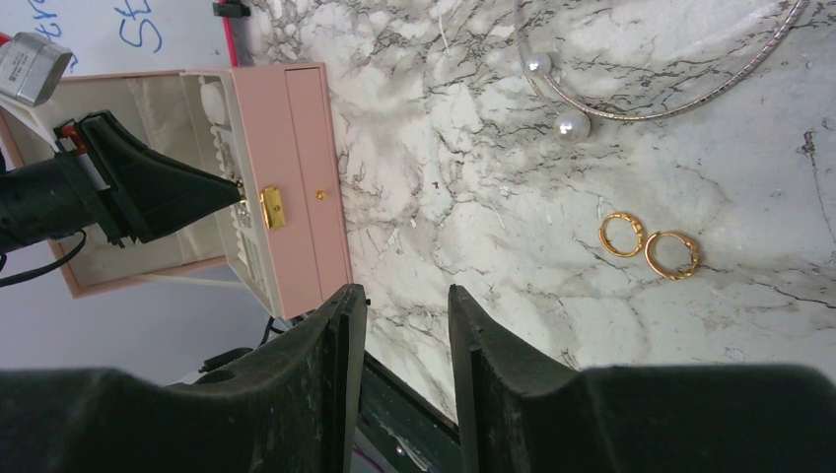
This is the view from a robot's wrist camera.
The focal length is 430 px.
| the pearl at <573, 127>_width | 0.6 inches |
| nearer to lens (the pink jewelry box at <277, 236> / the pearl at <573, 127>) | The pearl |
